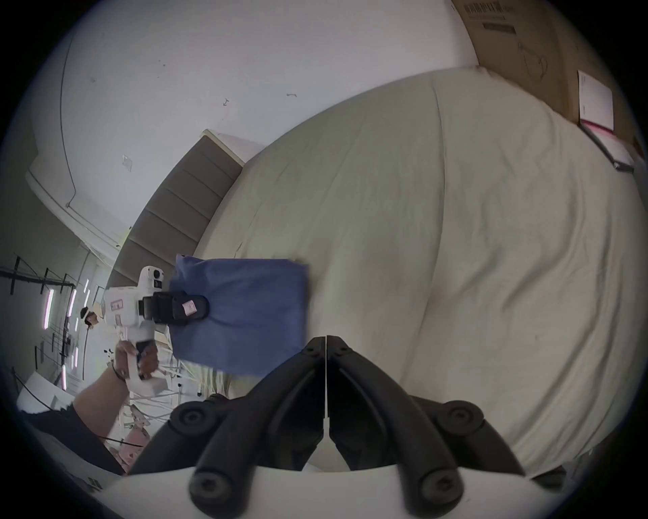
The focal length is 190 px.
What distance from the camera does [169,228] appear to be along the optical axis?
0.738m

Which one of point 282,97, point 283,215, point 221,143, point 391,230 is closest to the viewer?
point 391,230

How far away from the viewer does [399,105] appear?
0.414m

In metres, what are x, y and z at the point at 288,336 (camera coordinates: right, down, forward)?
(-0.049, 0.107, 0.250)

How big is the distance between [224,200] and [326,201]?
2.614 feet

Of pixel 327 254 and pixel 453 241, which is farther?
pixel 327 254

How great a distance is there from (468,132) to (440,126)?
66mm

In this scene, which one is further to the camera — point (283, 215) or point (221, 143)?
point (221, 143)

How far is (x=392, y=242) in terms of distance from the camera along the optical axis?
239mm

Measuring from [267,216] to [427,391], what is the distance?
1.588ft

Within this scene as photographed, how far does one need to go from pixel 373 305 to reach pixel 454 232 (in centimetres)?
13.3

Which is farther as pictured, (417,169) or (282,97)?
(282,97)

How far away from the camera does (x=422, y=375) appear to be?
5.94 inches

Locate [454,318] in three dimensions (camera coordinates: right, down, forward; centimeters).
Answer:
(13.2, 5.9, 15.8)

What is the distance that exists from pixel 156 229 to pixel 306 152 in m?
0.780

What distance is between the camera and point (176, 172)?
761mm

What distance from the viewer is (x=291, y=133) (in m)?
0.844

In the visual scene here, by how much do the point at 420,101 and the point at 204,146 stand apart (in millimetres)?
1167

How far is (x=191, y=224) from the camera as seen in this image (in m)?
0.837

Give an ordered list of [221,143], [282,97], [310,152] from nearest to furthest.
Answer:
[310,152]
[282,97]
[221,143]

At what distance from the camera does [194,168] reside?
85.2cm

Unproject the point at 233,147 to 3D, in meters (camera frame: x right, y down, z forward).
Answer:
(-0.614, -0.755, 1.060)

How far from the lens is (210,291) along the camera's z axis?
26.1 cm
